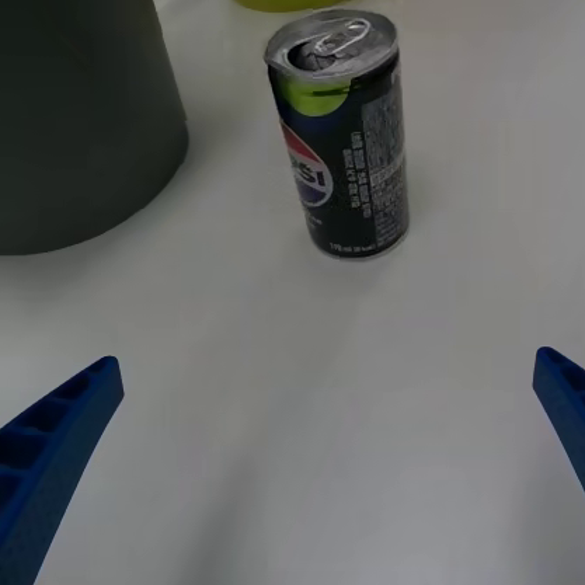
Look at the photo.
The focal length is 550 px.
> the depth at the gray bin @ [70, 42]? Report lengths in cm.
24.3 cm.
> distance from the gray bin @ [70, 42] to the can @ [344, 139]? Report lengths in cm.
13.3 cm.
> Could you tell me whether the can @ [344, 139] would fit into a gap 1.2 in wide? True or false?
False.
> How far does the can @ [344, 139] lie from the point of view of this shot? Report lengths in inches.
8.3 in.
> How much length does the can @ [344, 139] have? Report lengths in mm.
111 mm.
